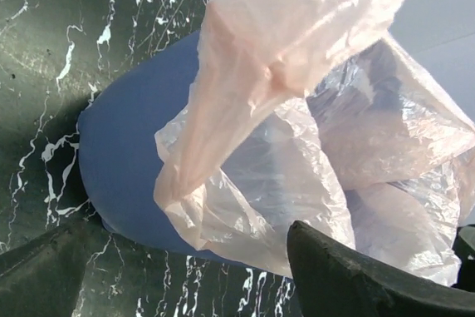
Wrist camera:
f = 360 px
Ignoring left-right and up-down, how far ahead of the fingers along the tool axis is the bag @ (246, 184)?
2.6 cm
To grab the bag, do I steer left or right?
right
